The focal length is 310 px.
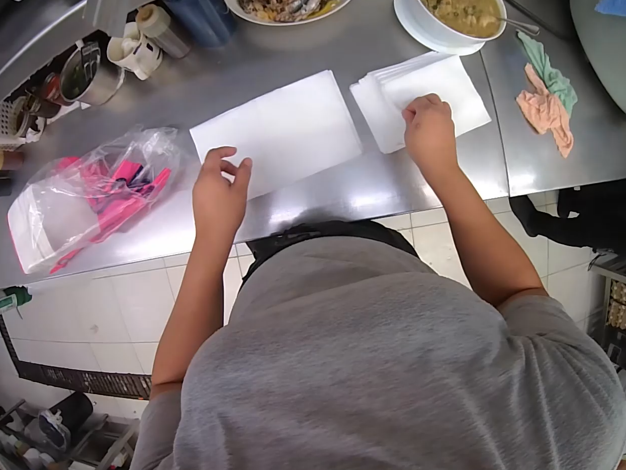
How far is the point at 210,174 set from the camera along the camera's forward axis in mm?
363

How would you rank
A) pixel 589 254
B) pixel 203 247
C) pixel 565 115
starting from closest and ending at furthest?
pixel 203 247 < pixel 565 115 < pixel 589 254

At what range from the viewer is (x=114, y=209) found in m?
0.459

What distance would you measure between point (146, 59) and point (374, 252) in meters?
0.492

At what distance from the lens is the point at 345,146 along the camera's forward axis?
0.475 m

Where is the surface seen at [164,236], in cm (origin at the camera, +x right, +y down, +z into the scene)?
(-28.4, 0.3, 54.1)

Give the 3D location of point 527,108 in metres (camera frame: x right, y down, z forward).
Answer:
(0.416, -0.251, 0.461)

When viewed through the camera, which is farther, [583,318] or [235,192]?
[583,318]

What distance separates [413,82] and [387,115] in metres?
0.069

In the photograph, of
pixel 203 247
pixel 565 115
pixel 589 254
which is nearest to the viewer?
pixel 203 247

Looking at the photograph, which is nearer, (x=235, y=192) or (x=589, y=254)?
(x=235, y=192)

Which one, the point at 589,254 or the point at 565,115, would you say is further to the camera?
the point at 589,254

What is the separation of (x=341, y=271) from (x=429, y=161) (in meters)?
0.186

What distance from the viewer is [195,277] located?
35.7cm

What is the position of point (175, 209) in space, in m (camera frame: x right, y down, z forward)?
(-0.261, -0.048, 0.544)

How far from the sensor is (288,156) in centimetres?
47.3

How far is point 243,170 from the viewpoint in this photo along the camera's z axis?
0.390 metres

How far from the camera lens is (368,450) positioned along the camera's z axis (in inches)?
5.38

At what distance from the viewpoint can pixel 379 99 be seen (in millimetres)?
446

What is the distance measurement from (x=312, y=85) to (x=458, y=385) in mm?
461

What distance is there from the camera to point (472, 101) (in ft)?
1.394

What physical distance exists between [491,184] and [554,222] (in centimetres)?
114.7

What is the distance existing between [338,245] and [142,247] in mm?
403
